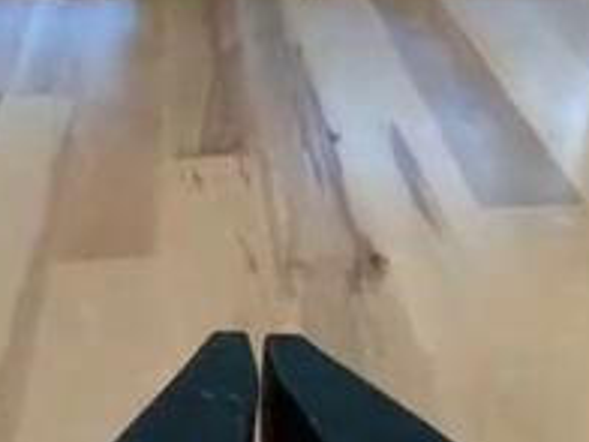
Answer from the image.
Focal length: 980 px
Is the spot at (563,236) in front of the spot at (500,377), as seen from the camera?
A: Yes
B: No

B

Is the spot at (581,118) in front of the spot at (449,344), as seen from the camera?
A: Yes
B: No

B

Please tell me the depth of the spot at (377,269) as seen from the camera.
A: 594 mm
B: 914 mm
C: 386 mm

C

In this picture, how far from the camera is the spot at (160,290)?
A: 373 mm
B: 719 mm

A

